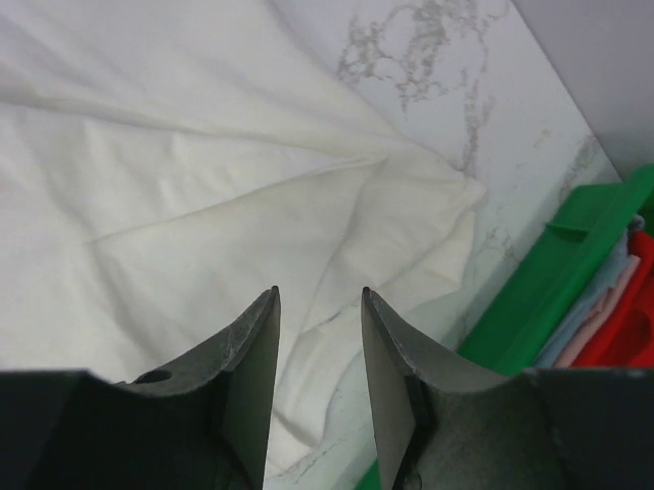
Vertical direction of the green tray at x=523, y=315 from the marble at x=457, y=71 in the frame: down
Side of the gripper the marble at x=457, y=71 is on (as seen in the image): right
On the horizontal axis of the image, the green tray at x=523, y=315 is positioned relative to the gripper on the right.
